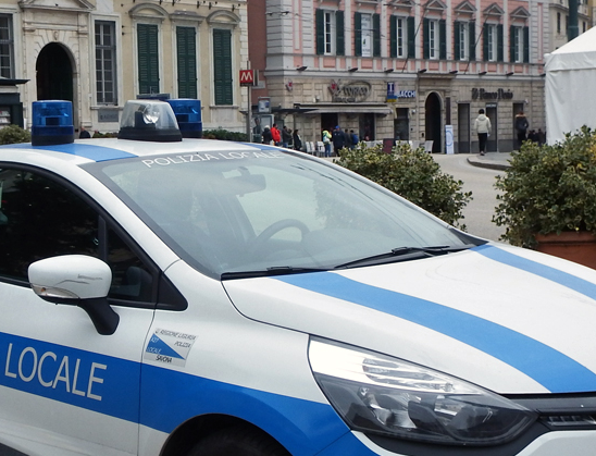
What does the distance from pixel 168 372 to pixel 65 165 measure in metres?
1.08

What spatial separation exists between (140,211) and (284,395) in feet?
3.40

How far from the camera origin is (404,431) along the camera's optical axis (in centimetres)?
331

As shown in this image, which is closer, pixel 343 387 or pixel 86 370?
pixel 343 387

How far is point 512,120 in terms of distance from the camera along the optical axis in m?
67.9

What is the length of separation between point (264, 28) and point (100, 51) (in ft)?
32.5

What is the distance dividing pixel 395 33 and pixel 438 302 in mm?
56487

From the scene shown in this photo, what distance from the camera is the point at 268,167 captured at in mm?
4855

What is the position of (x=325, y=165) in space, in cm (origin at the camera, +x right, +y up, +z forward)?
(11, 25, 521)

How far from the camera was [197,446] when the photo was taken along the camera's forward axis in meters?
3.71

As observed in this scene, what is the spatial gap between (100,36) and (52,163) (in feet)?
140

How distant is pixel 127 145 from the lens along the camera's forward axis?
16.2 feet

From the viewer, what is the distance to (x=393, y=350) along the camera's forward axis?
3485mm

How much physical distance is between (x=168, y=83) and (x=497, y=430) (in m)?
46.1

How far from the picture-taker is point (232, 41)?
51.2 metres

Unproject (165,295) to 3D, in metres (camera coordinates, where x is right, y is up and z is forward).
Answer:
(-0.40, -0.21, 3.97)

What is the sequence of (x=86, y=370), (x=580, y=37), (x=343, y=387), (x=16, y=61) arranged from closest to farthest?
(x=343, y=387)
(x=86, y=370)
(x=580, y=37)
(x=16, y=61)

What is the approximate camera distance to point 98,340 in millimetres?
4069

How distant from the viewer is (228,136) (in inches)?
1738

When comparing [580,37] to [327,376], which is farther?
[580,37]

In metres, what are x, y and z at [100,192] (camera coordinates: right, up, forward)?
(-0.66, 0.12, 4.36)

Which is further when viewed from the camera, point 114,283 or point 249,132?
point 249,132

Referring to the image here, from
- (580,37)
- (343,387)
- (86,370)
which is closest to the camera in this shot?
(343,387)
